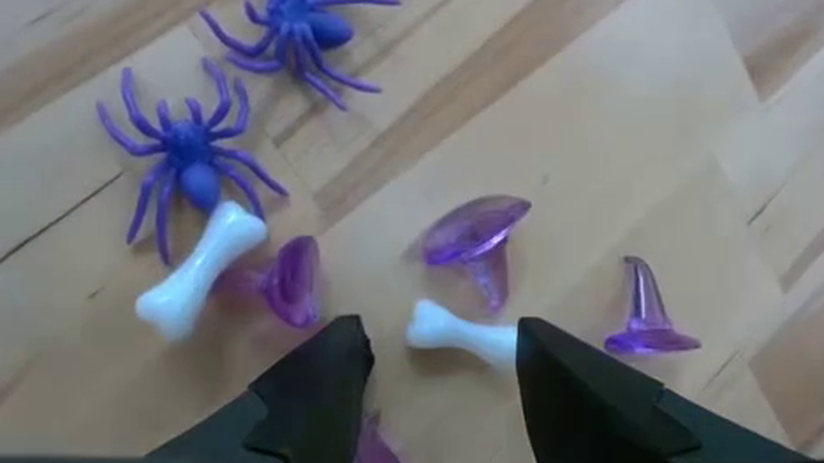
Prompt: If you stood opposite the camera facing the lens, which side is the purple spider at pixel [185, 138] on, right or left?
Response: Right

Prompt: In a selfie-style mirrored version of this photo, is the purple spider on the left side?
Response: No

